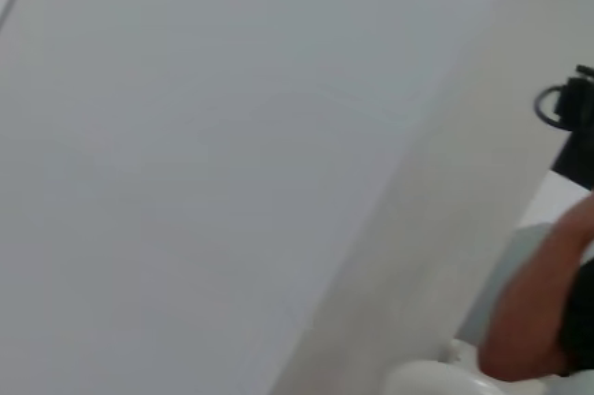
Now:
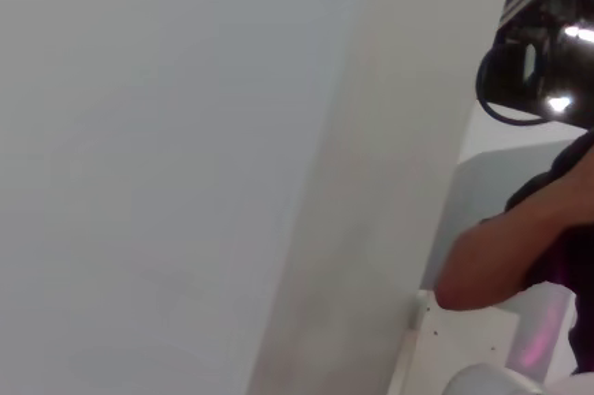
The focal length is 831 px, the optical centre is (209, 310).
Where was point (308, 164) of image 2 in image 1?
[383, 185]
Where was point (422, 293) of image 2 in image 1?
[455, 342]
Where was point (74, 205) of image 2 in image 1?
[154, 172]
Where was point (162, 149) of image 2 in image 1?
[249, 139]
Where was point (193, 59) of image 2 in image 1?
[299, 61]
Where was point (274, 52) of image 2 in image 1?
[377, 72]
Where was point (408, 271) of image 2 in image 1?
[447, 319]
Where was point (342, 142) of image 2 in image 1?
[413, 179]
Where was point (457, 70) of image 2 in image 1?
[542, 136]
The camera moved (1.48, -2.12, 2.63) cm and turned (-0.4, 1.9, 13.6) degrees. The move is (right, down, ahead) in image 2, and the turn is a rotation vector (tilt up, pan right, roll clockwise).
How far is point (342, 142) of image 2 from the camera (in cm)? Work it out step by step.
Match in image 1: (413, 179)
Lens distortion: small
Without the rotation = (413, 179) rotated by (0.4, -1.9, -13.6) degrees = (348, 133)
Shift in y = 133 - 142 = -9 px, too small to triangulate
Depth ≈ 165.0 cm
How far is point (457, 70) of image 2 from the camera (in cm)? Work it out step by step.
Match in image 1: (542, 136)
Lens distortion: small
Without the rotation = (542, 136) rotated by (0.4, -1.9, -13.6) degrees = (461, 63)
Shift in y = 63 - 70 = -7 px, too small to triangulate
Depth ≈ 173.4 cm
